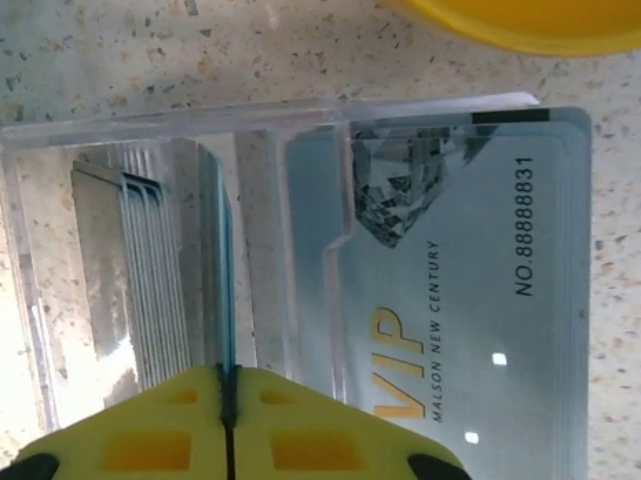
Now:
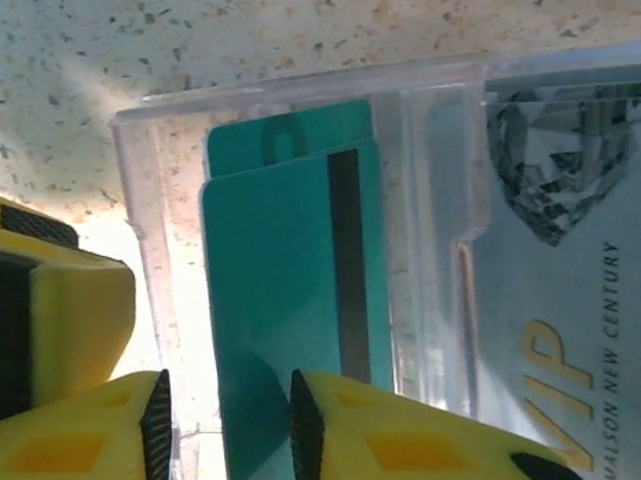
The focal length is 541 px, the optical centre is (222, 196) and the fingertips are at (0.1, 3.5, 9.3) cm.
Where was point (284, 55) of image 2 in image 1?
[118, 94]
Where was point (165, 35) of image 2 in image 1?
out of view
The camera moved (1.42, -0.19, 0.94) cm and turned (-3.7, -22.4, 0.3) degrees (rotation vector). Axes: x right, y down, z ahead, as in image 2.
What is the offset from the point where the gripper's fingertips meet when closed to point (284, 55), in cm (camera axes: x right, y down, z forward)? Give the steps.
In image 1: (118, 94)
Lens distortion: small
Corrected for the turn = (118, 94) rotated by (3.7, 22.4, -0.3) degrees = (332, 57)
Shift in x = 332 - 284 = 48 px
Pixels from centre = 332 - 222 = 110 px
Depth = (focal length * move right - pixels from centre * move ahead) / shift = (541 * 1.42 - 110 * 0.94) / 48 = (768.22 - 103.4) / 48 = 664.82 / 48 = 13.9 cm
Right of the camera = (x - centre x) * depth / focal length = (284 - 222) * 13.9 / 541 = 1.6 cm
Down from the camera = (y - centre y) * depth / focal length = (55 - 196) * 13.9 / 541 = -3.6 cm
Offset = (right, down, depth) - fingertips = (1.6, -3.6, 13.9) - (0.1, 3.5, 9.3) = (1.5, -7.1, 4.6) cm
Between the fingers? no
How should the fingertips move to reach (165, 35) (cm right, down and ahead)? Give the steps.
In image 1: out of view, so can't triangulate
Depth by eye ~ 14.9 cm
Right of the camera = (x - centre x) * depth / focal length = (165 - 222) * 14.9 / 541 = -1.6 cm
Down from the camera = (y - centre y) * depth / focal length = (35 - 196) * 14.9 / 541 = -4.4 cm
Offset = (right, down, depth) - fingertips = (-1.6, -4.4, 14.9) - (0.1, 3.5, 9.3) = (-1.7, -7.9, 5.6) cm
Between the fingers? no
